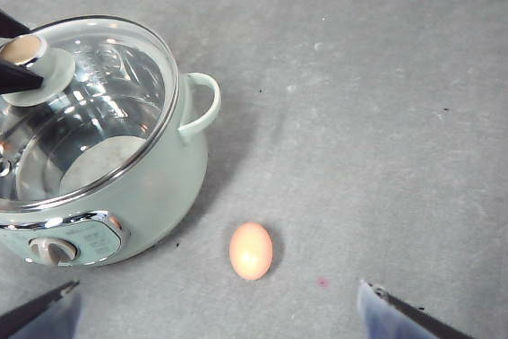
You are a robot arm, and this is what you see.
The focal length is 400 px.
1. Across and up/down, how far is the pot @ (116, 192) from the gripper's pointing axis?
left: 3.7 in and down: 1.3 in
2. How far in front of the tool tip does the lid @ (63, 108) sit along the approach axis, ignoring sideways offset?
13.7 in
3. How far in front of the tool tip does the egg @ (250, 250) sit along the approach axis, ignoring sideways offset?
9.1 in
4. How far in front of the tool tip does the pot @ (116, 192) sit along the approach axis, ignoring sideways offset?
8.2 in
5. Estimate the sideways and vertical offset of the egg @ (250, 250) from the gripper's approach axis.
right: 0.8 in and down: 3.9 in
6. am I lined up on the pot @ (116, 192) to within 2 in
no
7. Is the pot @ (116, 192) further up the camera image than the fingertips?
yes
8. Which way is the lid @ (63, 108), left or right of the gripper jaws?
left
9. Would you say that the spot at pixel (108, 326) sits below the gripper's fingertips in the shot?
yes
